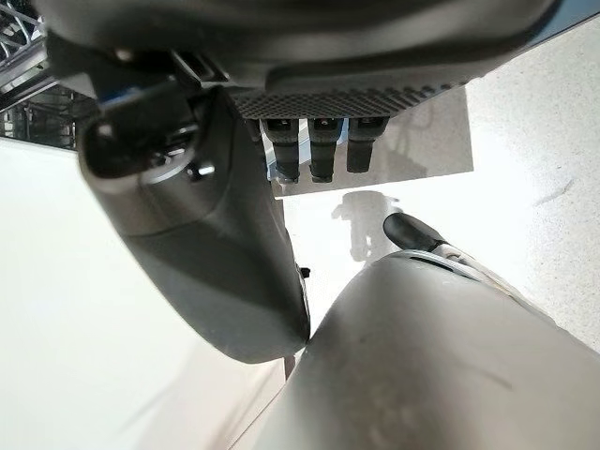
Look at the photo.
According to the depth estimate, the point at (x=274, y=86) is 5.9 cm from the camera.
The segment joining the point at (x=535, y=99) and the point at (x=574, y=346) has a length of 71.4 cm.
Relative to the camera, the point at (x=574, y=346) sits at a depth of 8.5 cm.
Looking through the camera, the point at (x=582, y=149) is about 56.1 cm away.
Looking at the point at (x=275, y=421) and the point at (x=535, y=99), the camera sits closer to the point at (x=275, y=421).
